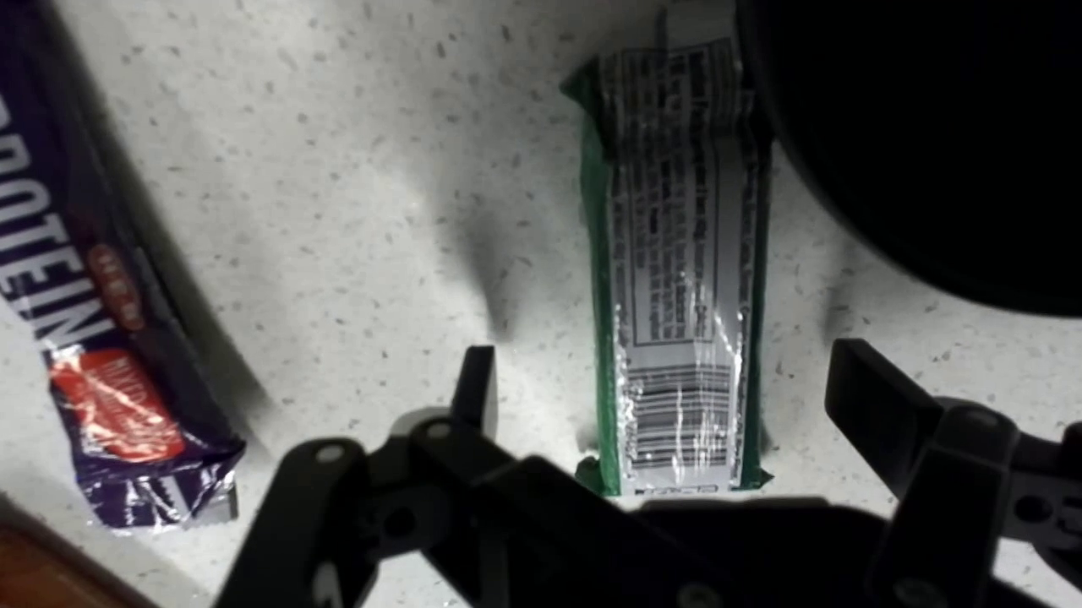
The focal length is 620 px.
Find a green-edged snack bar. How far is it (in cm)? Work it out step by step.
Position in the image: (675, 279)
Endpoints: (592, 257), (766, 239)
Span in the image = sqrt((766 - 592)**2 + (257 - 239)**2) = 175 px
Real span ~ 3.9 cm
Distance = focal length * real span / span in the image = 620 * 3.9 / 175 = 13.8 cm
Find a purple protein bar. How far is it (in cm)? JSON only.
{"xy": [128, 338], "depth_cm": 15.1}
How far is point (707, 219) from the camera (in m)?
0.134
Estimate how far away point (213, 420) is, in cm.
16.9
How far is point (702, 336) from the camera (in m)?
0.147
